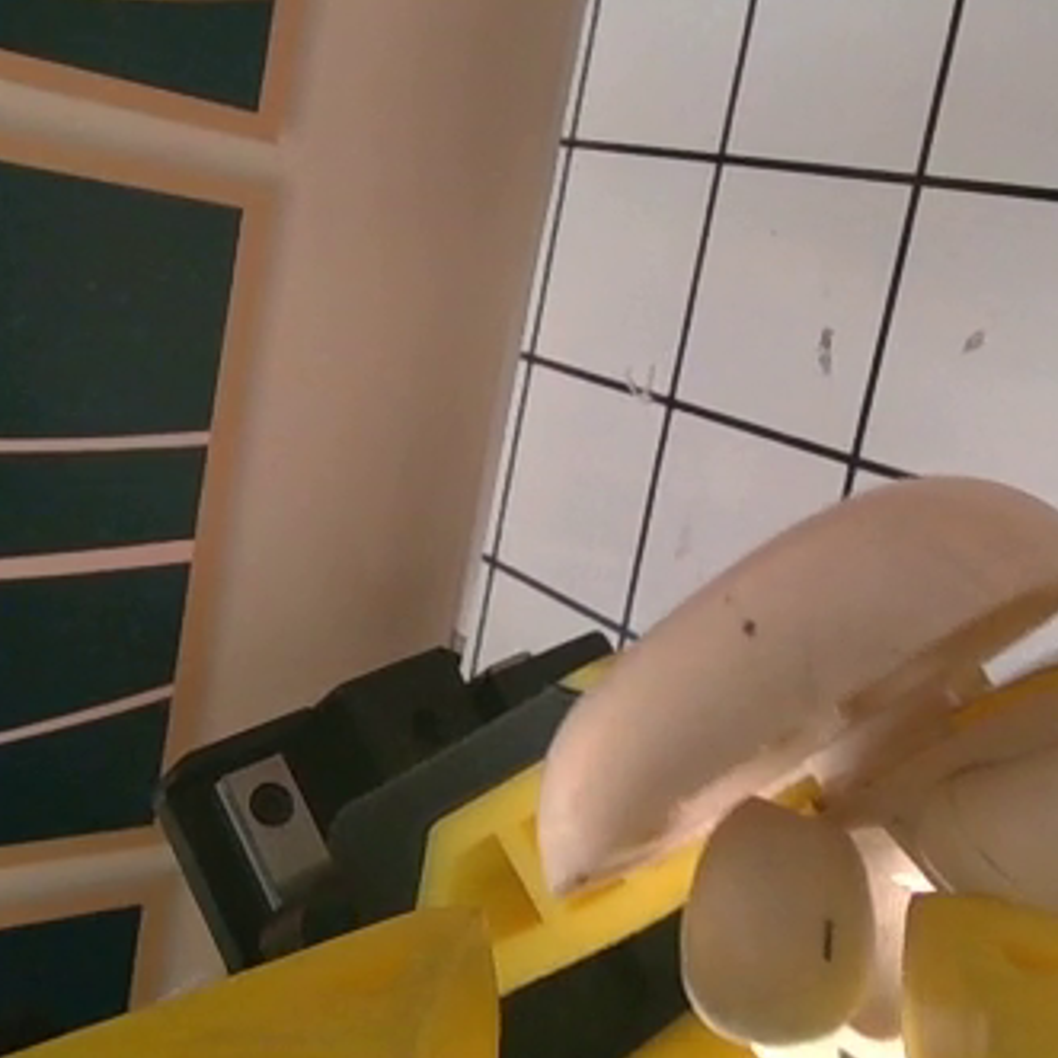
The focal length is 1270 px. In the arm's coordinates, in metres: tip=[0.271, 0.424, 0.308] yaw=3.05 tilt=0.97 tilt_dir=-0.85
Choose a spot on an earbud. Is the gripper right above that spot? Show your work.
Earbud: at (781, 922)
Going straight down, the gripper lands at: (718, 962)
Offset right in the image ≈ 0.005 m
Offset up in the image ≈ 0.003 m
Image right, in the arm's axes = (cos(yaw), sin(yaw)) = (cos(3.05), sin(3.05)) = (-0.996, 0.091)
Image up, in the arm's axes = (-sin(yaw), cos(yaw)) = (-0.091, -0.996)
Move = offset right × image right + offset up × image up = 0.005 × (-0.996, 0.091) + 0.003 × (-0.091, -0.996) = (-0.005, -0.003) m
Target = tip + move = (0.271, 0.424) + (-0.005, -0.003) = (0.266, 0.421) m
Length of the move = √((-0.005)² + (-0.003)²) = 0.006 m
Lined up (within 0.02 m)? 0.006 < 0.02, so yes
